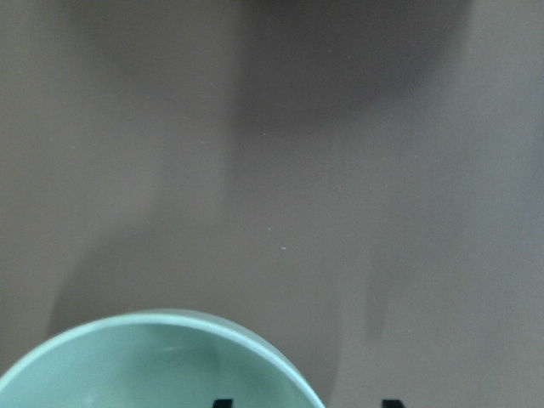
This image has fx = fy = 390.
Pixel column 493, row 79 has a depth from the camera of 0.18 meters.
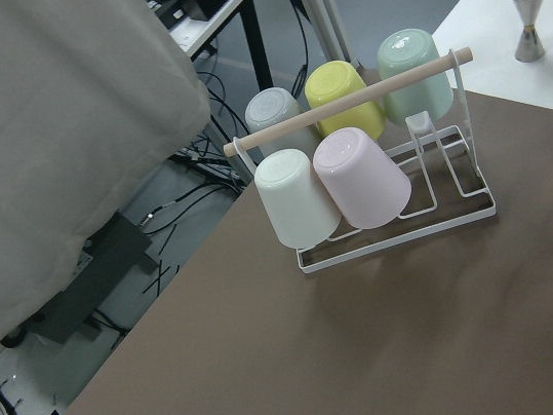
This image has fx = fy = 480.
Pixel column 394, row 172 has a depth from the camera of 0.46 meters.
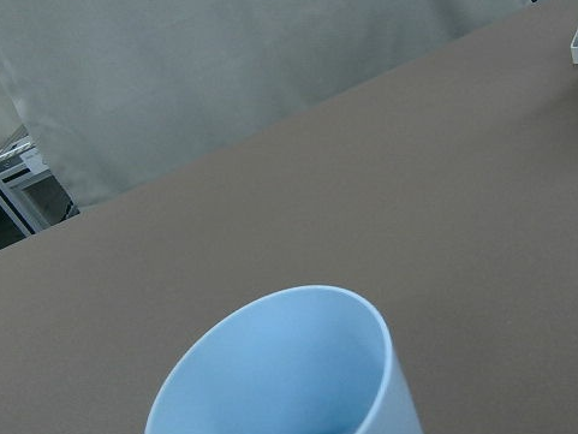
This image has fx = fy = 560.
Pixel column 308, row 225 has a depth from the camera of 0.39 meters.
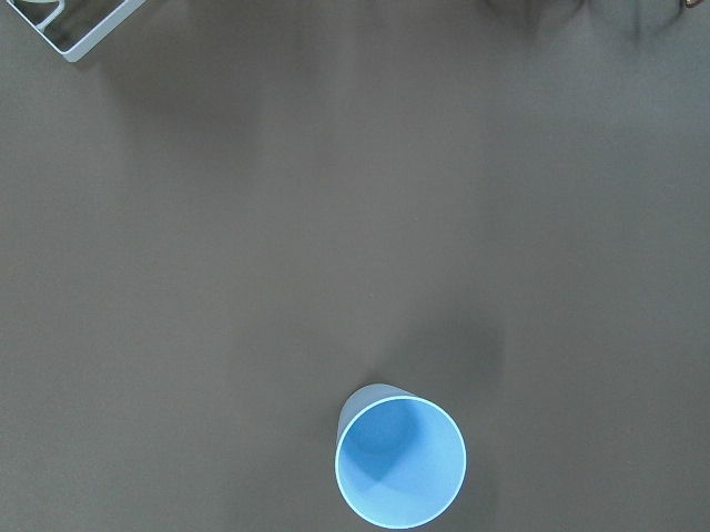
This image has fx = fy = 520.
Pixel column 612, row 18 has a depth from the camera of 0.41 meters.
